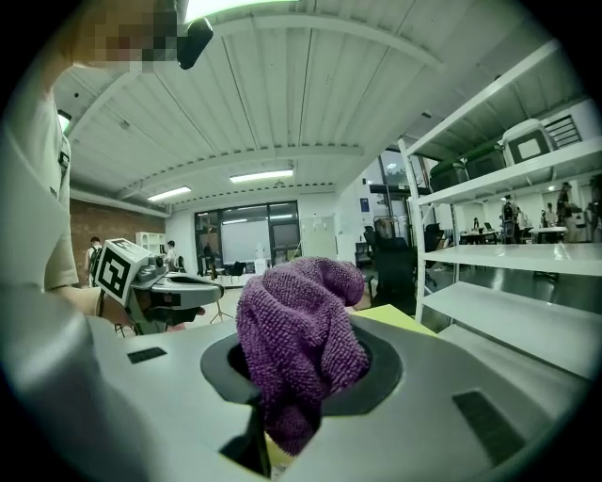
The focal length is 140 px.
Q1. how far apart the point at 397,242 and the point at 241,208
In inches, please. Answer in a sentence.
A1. The vector from the point at 397,242 to the point at 241,208 has a length of 171.9in.

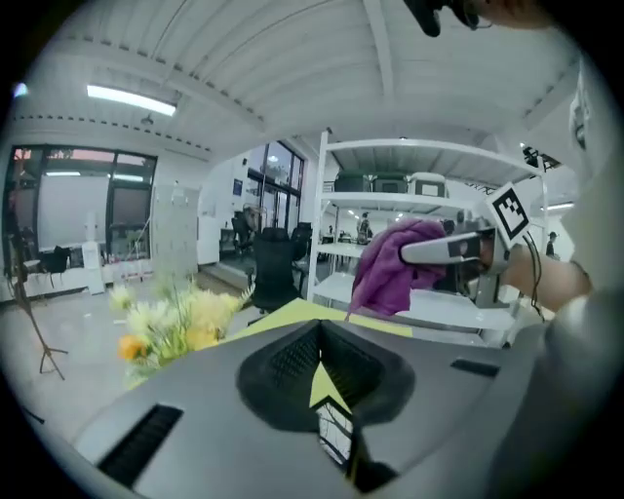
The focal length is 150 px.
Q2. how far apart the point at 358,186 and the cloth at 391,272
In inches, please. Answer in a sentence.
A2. The vector from the point at 358,186 to the cloth at 391,272 has a length of 45.7in.

